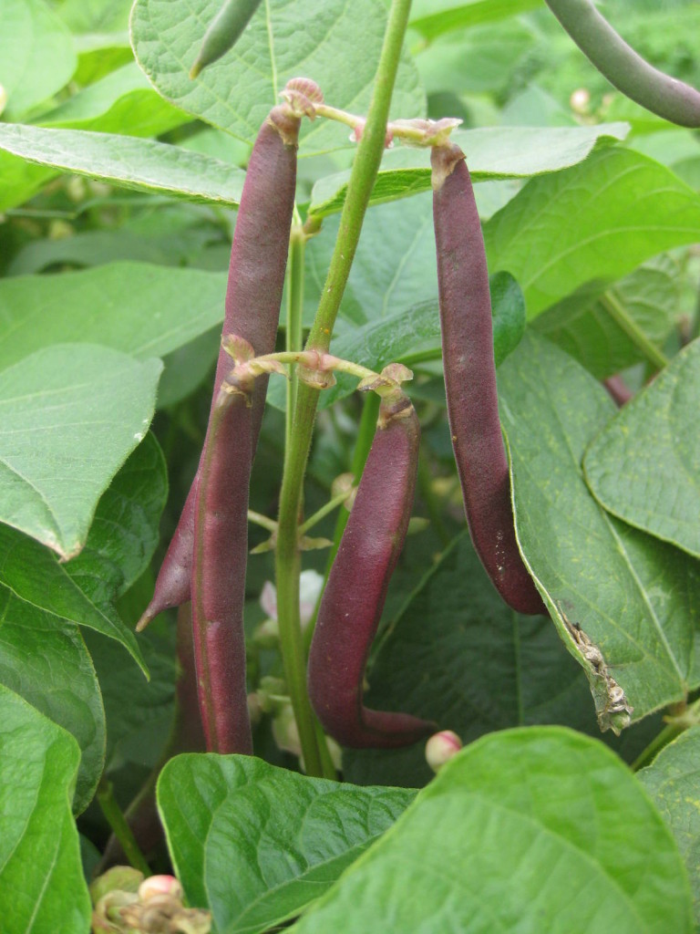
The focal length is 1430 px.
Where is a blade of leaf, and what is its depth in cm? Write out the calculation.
Position in the image: (479, 160)
Edge pixels: (312, 196), (628, 129)
Size in pixels = sqrt((628 - 312)^2 + (196 - 129)^2) = 323 px
Physical size ≈ 8.6 cm
Distance from the camera = focal length * physical size / size in pixels = 1430 * 8.6 / 323 = 38.1 cm
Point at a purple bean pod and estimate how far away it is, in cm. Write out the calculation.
Position in the image: (244, 310)
Edge pixels: (140, 627), (285, 105)
Size in pixels = sqrt((285 - 140)^2 + (627 - 105)^2) = 542 px
Physical size ≈ 12.4 cm
Distance from the camera = focal length * physical size / size in pixels = 1430 * 12.4 / 542 = 32.7 cm
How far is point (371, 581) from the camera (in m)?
0.347
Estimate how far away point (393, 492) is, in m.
0.339
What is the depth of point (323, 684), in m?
0.363
